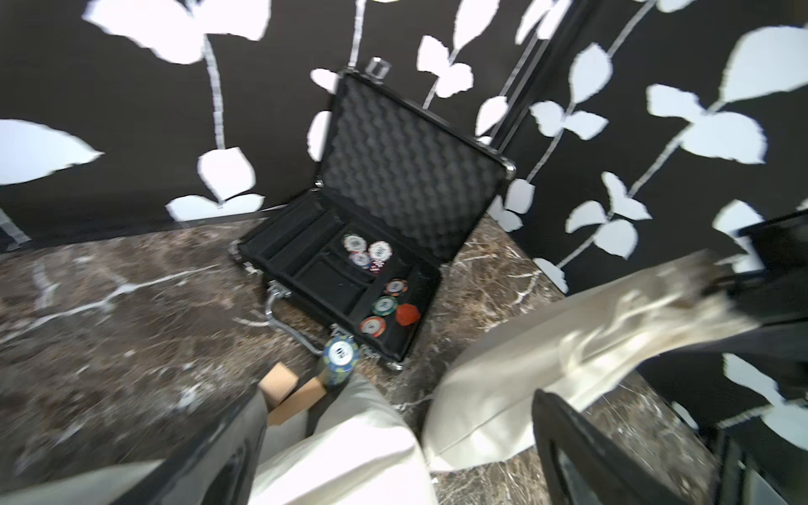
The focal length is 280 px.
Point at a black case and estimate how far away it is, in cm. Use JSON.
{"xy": [408, 181], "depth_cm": 48.7}
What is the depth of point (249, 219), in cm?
49.3
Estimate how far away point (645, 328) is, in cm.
17.7
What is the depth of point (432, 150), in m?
0.445
